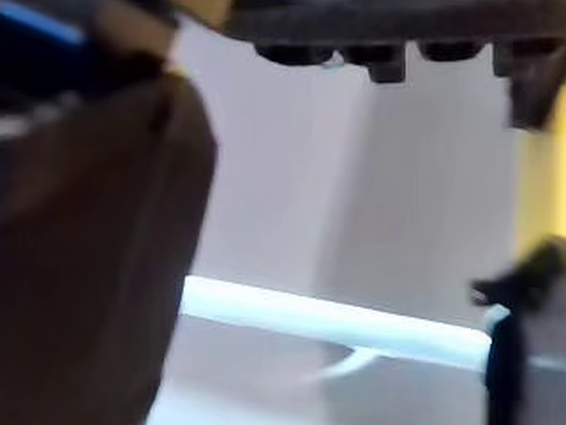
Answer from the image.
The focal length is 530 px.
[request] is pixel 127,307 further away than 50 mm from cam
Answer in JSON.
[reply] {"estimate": true}
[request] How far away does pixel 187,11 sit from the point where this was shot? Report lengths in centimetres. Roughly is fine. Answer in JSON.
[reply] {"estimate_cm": 6}
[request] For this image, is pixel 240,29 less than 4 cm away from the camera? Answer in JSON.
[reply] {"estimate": false}
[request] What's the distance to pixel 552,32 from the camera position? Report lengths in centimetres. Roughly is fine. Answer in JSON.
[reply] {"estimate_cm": 7}
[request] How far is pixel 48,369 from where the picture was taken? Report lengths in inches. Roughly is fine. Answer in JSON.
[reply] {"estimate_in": 3}
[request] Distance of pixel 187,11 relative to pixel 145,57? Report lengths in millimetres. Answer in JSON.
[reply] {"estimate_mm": 7}
